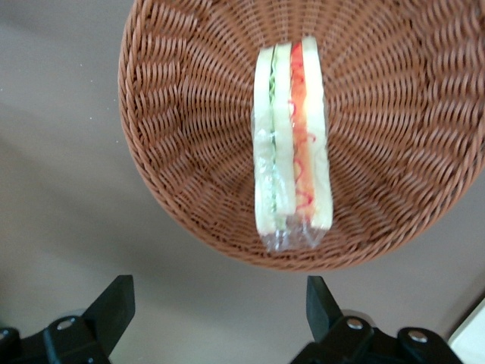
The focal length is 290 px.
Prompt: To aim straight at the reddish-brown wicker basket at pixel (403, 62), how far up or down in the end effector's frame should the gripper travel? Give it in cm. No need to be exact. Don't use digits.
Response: Fourteen centimetres up

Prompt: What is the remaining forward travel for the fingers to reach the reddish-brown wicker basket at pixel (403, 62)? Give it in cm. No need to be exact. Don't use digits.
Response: Ten centimetres

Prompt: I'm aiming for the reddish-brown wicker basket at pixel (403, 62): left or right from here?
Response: Right

